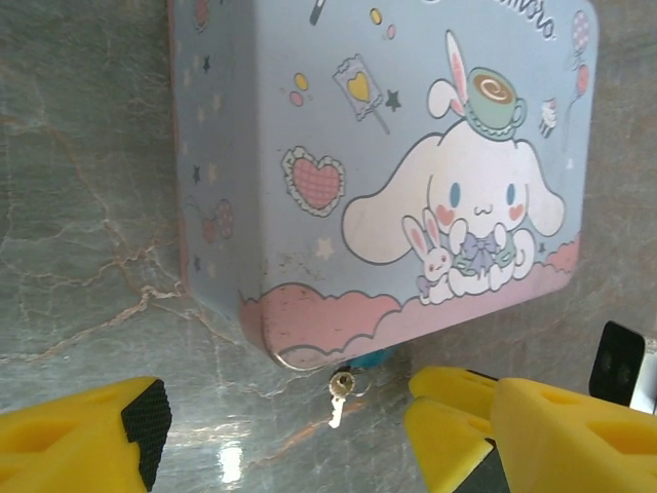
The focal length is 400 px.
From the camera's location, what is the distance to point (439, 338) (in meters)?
0.262

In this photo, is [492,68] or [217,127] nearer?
[217,127]

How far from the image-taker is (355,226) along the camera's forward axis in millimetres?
110

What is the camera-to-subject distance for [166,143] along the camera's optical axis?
0.491ft

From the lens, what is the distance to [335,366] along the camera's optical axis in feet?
0.692

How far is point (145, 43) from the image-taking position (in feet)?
0.465

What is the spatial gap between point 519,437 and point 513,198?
100 millimetres

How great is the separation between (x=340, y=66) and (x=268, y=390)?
145 mm

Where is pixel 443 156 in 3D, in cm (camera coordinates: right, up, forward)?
(3.8, 2.9, 12.8)

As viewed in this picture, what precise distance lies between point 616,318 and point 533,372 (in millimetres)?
189

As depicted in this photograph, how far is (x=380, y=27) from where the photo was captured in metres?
0.107

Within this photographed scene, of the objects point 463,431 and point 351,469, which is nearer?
point 463,431

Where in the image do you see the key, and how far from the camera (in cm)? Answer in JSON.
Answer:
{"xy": [338, 399], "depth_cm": 21.4}

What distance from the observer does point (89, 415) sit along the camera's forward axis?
0.071 meters

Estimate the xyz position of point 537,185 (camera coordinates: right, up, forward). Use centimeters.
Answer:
(8.8, 2.6, 16.5)

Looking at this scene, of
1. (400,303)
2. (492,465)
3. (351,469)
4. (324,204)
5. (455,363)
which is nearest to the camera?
(324,204)

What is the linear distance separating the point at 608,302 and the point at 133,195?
0.483 meters

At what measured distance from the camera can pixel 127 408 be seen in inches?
2.98
